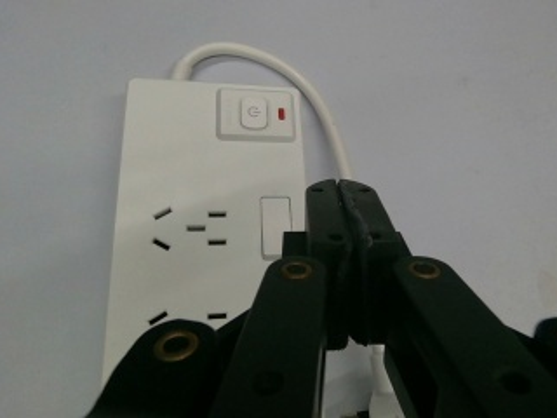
(1) I need to know: is the point at <47, 242> over 41cm from the camera?
1: No
2: Yes
Solution: 1
(2) Tell me the distance from the viewpoint to the point at <463, 187>.
1: 4.9cm
2: 22.3cm
3: 8.1cm
4: 13.4cm
Solution: 2
(3) Which of the square power button seen at <255, 114> and the point at <115, 291> is at the front, depth-wise?
1: the square power button seen at <255, 114>
2: the point at <115, 291>
Solution: 2
(4) Depth of the strip seen at <194, 235> from the viewer?
1: 16.9cm
2: 34.2cm
Solution: 1
(5) When you look at this picture and think about how far things are from the camera, which would you say is nearer, the point at <275, 293> or the point at <39, 316>?
1: the point at <39, 316>
2: the point at <275, 293>
Solution: 2
(6) depth of the small red indicator seen at <282, 112>
1: 41.4cm
2: 191.7cm
3: 89.1cm
4: 19.2cm
Solution: 4
(7) Estimate the camera's range to the point at <32, 389>.
1: 16.7cm
2: 33.4cm
Solution: 1
